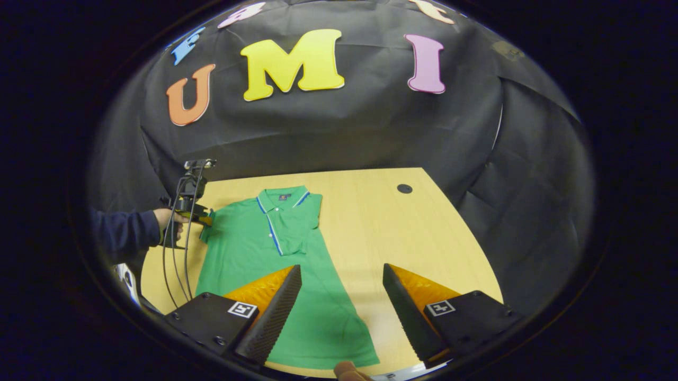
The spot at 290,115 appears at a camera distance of 0.50m.
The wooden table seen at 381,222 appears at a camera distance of 0.44m.
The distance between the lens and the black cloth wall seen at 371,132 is 0.56m.
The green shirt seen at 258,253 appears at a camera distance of 0.35m.
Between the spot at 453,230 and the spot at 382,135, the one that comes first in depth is the spot at 453,230.
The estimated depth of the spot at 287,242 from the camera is 0.38m.
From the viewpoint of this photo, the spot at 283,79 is 0.41m away.
